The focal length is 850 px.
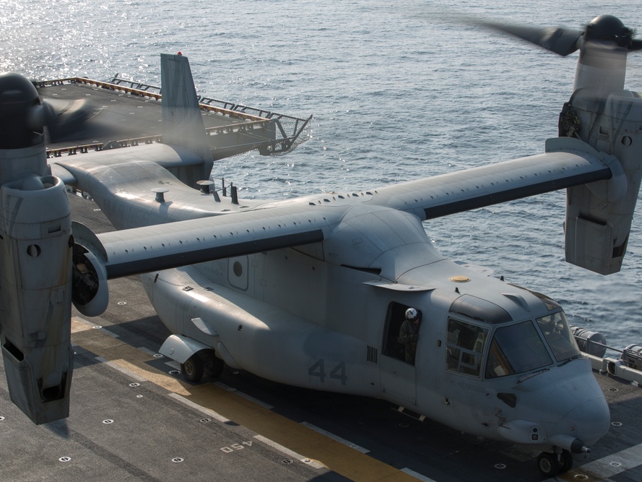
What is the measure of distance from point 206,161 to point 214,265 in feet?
23.3

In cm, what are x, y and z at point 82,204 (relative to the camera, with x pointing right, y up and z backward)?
(-1204, 186, -4268)

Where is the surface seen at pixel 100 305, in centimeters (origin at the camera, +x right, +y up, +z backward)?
(-467, -136, -1786)

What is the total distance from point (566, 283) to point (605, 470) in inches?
1145

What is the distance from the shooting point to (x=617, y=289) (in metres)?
47.7

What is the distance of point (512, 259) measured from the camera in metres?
50.5

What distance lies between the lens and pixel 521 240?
176 ft

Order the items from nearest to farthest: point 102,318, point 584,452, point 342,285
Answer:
1. point 584,452
2. point 342,285
3. point 102,318

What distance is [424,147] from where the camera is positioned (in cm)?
6932

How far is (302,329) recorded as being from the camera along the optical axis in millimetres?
22890

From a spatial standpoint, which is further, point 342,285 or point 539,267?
point 539,267

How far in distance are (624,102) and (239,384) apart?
608 inches

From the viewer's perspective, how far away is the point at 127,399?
2345 centimetres

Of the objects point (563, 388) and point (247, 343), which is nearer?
point (563, 388)

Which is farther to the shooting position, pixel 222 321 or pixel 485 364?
pixel 222 321

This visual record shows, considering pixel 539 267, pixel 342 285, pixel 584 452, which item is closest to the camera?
pixel 584 452

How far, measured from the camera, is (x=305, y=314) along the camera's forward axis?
23.3 m

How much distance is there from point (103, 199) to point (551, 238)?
110 feet

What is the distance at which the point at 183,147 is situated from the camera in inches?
1270

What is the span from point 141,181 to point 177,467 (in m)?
12.3

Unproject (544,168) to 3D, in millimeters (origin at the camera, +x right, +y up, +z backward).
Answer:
(7441, 2400, -28097)

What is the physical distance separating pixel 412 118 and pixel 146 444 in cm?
5925

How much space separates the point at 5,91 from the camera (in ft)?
52.1
